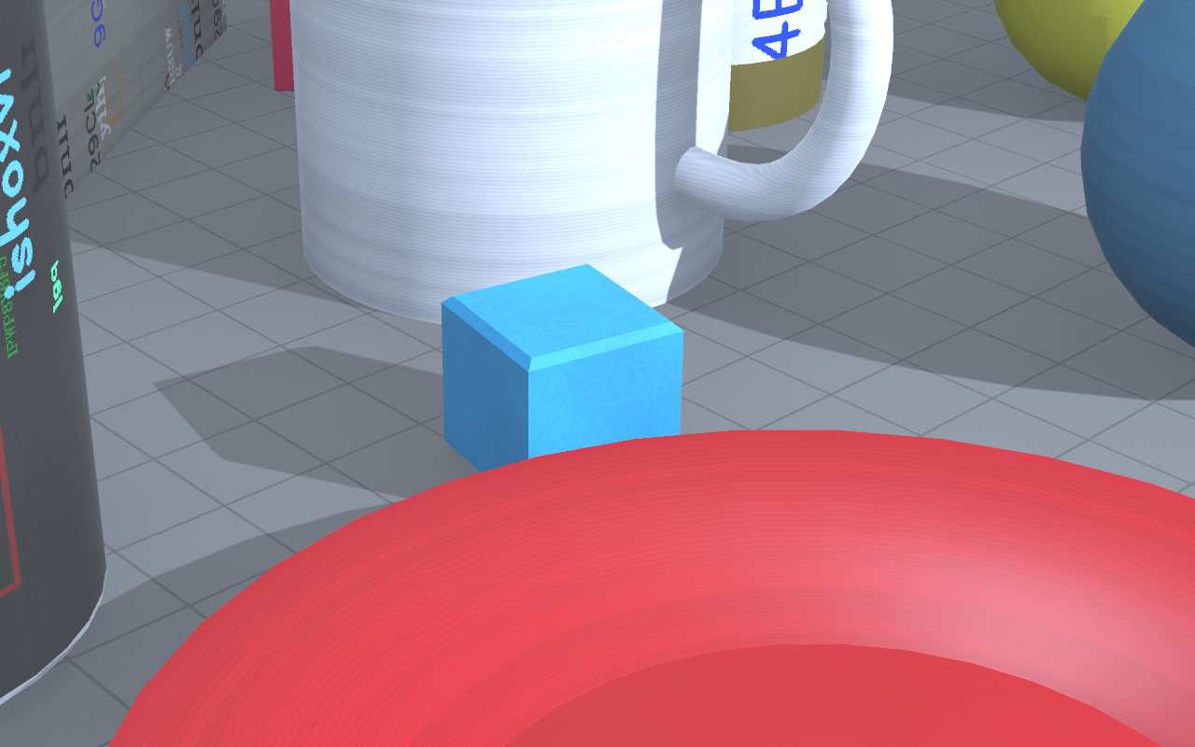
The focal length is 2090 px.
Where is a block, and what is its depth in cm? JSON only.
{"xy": [555, 368], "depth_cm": 29.5}
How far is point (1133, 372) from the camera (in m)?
0.351
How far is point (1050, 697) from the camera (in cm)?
26.2
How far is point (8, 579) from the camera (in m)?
0.253
